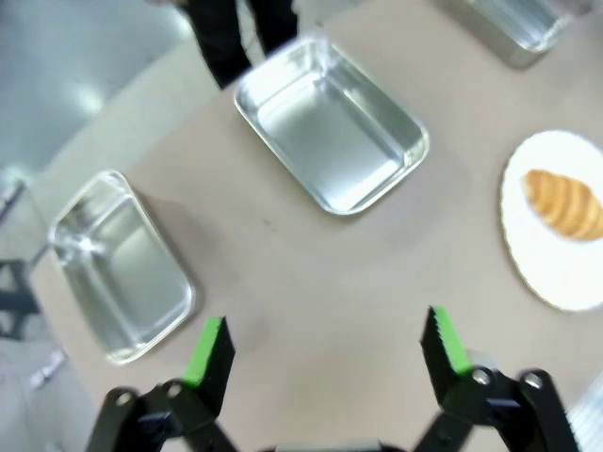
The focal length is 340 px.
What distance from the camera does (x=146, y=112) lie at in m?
1.452

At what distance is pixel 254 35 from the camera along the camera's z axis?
1.467 metres

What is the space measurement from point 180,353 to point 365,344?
0.198 metres

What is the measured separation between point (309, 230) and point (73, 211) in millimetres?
271

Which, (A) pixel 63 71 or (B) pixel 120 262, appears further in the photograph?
(A) pixel 63 71

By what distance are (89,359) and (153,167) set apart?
25.5 centimetres

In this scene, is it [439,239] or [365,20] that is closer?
[439,239]

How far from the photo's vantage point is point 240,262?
0.354 metres

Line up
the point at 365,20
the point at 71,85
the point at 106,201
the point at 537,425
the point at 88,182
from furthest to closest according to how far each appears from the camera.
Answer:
the point at 71,85 > the point at 88,182 > the point at 365,20 > the point at 106,201 > the point at 537,425

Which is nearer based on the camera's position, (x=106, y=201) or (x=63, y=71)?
(x=106, y=201)

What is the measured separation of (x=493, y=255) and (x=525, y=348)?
0.116 metres

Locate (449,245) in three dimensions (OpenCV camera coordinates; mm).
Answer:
(157, 15, 339)

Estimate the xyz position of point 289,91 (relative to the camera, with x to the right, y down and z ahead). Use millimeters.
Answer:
(-13, -162, 375)

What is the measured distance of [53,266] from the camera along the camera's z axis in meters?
0.374

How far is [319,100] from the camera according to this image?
374 mm

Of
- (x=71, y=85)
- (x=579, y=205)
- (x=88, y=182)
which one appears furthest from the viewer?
(x=71, y=85)

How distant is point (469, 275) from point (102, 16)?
8.042 feet

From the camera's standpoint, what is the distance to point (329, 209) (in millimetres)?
300

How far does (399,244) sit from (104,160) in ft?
5.085

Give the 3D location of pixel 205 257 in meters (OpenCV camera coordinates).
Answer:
(-0.103, 0.029, 0.357)

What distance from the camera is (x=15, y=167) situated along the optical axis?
1.496 metres

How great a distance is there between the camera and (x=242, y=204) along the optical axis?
1.196 ft

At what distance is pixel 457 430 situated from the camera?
0.070 metres
